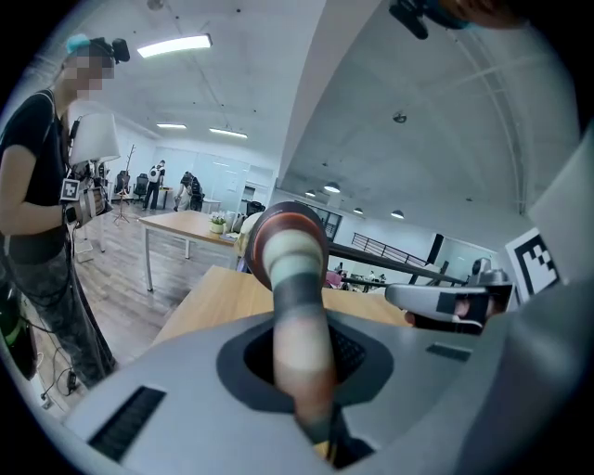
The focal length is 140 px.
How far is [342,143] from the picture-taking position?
11.111ft

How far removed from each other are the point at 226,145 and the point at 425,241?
8318mm

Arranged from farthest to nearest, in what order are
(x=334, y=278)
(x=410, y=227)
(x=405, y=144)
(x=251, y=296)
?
1. (x=410, y=227)
2. (x=405, y=144)
3. (x=334, y=278)
4. (x=251, y=296)

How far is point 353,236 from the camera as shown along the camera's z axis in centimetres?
768.8

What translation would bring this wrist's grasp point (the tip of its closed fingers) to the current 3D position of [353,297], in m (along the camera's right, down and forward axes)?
(0.339, 0.319, 0.692)

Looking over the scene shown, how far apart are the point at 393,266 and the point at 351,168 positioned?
4598 mm

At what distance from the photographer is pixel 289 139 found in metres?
1.837

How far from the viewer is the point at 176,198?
2539 mm

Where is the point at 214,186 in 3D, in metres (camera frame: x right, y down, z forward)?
(-3.049, -1.922, 4.518)

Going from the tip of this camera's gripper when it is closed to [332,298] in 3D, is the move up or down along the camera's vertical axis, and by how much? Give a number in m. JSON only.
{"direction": "down", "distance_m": 0.285}

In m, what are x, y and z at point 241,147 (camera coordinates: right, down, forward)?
(-2.047, -3.339, 4.370)

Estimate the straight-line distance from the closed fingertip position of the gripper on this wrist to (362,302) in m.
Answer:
0.830

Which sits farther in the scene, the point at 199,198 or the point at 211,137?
the point at 211,137

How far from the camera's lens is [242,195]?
490.4 cm

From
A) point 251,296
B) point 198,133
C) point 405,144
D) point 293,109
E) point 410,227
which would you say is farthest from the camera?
point 410,227

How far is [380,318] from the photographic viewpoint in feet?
2.074

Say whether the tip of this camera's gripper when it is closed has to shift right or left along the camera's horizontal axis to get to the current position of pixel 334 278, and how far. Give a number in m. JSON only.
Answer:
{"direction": "right", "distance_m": 0.249}

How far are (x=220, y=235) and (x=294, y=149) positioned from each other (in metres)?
1.939

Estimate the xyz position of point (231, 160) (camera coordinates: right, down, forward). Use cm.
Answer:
(-244.0, -288.7, 446.9)

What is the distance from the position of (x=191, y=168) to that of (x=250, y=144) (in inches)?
92.57

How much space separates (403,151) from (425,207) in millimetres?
2675

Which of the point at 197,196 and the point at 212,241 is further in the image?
the point at 197,196

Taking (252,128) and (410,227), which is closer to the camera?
(252,128)

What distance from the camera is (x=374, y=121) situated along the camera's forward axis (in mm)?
2228

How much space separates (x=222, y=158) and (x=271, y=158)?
72.23 inches

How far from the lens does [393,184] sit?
4.310 m

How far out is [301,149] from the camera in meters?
4.323
